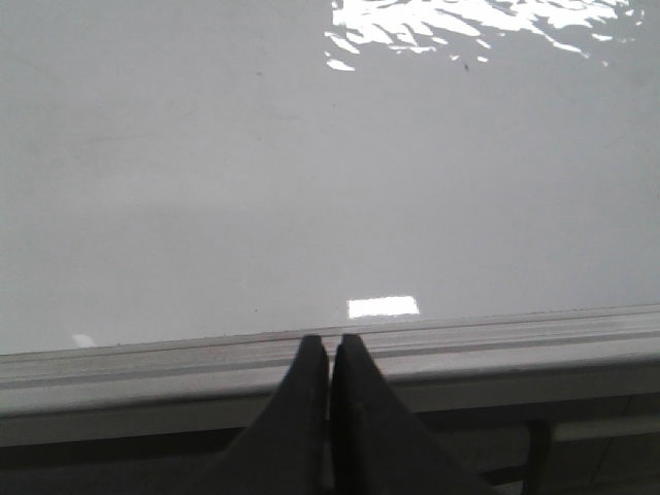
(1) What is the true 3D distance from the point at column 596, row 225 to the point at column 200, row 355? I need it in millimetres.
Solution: 151 mm.
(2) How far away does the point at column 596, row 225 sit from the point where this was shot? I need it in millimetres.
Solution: 190 mm.
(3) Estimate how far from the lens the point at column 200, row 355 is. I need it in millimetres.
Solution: 178 mm.
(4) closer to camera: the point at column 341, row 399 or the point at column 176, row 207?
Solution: The point at column 341, row 399.
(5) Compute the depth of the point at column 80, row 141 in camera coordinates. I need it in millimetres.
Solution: 186 mm.
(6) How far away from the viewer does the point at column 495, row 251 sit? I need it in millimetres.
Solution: 187 mm.
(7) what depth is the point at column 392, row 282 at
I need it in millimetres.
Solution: 185 mm.
